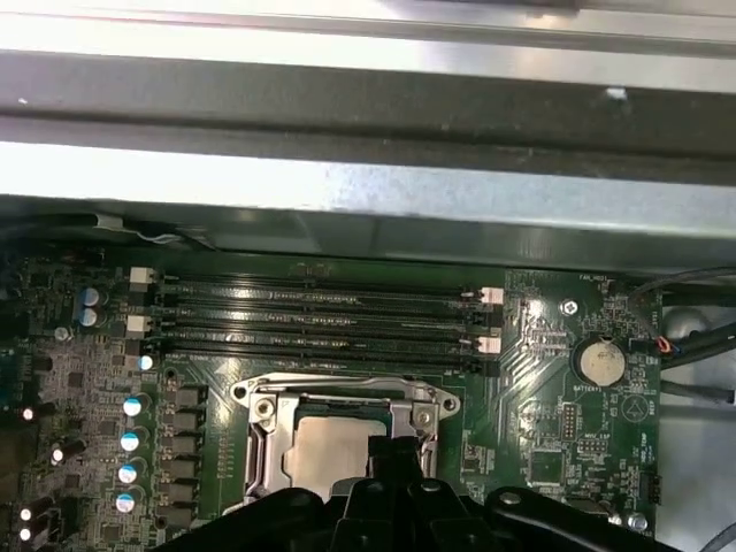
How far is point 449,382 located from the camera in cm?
20.5

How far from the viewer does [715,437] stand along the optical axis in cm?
21.9

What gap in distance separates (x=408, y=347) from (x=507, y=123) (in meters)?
0.155

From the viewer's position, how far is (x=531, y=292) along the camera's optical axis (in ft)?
0.679

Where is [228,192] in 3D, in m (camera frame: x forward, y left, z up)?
(0.058, 0.017, 0.011)

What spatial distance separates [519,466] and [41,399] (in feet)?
0.712

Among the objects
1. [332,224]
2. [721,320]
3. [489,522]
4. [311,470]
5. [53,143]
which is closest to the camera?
[53,143]

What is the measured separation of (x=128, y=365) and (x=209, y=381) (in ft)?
0.121

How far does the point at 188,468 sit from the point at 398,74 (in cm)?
19.3

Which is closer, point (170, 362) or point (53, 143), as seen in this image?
point (53, 143)

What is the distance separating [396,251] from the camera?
0.184 meters

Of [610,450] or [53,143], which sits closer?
[53,143]

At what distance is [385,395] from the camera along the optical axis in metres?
0.202

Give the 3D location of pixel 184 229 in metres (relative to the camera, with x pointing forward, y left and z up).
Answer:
(0.183, 0.073, 0.021)

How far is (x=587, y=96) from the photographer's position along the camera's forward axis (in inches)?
2.27

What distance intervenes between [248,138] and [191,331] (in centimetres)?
16.3

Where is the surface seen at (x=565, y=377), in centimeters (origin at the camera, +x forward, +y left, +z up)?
(20.6, -9.0, -4.4)

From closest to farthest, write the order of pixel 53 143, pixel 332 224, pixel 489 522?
1. pixel 53 143
2. pixel 489 522
3. pixel 332 224

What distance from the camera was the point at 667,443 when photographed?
0.219 m

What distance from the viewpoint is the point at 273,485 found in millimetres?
196

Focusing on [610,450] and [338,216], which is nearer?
[338,216]

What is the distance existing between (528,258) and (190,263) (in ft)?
0.476

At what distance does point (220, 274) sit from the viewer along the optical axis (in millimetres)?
206
